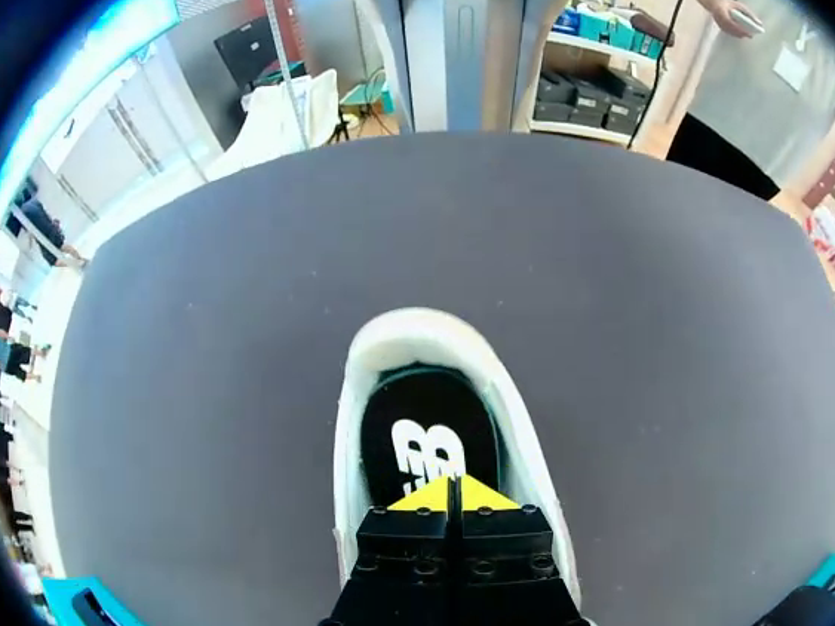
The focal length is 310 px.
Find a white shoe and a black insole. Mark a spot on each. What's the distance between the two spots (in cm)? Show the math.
White shoe: at (404, 337), depth ≈ 10.1 cm
Black insole: at (426, 422), depth ≈ 12.0 cm
Offset in the image plane ≈ 3.2 cm
Depth offset = 12.0 - 10.1 = 1.9 cm
Distance = sqrt(offset in the image plane^2 + depth offset^2) = sqrt(3.2^2 + 1.9^2) = 3.7 cm
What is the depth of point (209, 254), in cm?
26.7
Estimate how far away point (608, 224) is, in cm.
26.9
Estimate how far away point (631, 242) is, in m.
0.261
